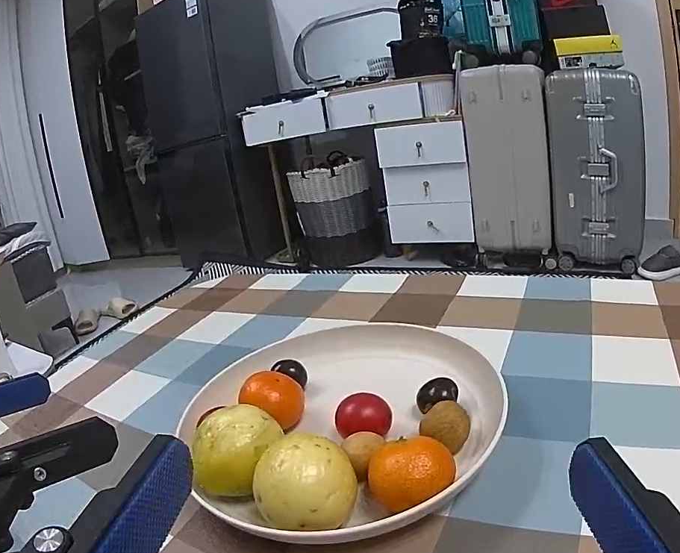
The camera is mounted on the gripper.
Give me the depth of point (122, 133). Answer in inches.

88.6 in

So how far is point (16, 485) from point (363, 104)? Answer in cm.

169.0 cm

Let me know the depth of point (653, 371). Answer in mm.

251 mm

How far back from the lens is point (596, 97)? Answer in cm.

123.9 cm

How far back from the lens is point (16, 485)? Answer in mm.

114 mm

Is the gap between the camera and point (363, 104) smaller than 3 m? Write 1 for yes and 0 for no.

1

